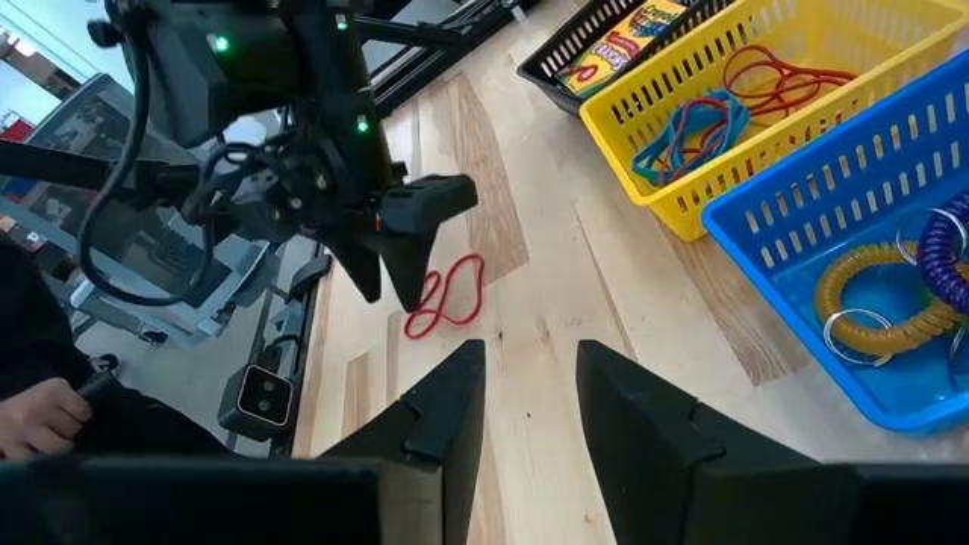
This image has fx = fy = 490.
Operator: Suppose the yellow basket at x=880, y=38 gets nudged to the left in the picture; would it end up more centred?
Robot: yes
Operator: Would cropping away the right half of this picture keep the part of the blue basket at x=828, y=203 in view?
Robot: no
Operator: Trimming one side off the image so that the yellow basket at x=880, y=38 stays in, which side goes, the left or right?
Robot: left
